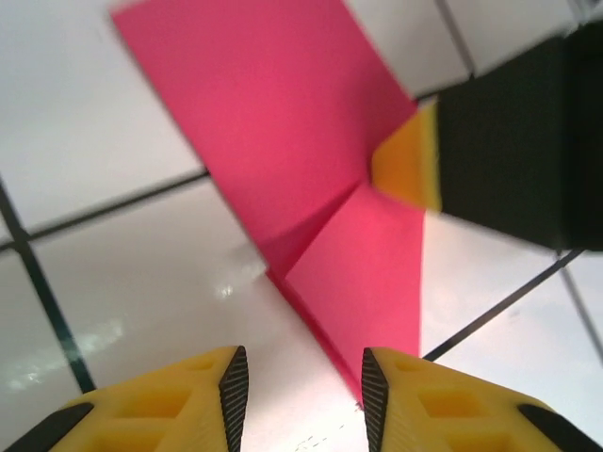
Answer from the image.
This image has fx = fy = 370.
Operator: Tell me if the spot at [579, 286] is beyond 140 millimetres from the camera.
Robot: yes
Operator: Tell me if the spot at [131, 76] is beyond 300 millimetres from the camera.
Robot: no
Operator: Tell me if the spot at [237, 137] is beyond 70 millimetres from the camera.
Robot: yes
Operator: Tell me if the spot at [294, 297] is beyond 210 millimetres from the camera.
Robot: no
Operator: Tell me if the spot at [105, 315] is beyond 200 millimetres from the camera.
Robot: no
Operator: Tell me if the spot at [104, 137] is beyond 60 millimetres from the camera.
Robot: yes
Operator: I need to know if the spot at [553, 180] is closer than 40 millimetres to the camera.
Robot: no
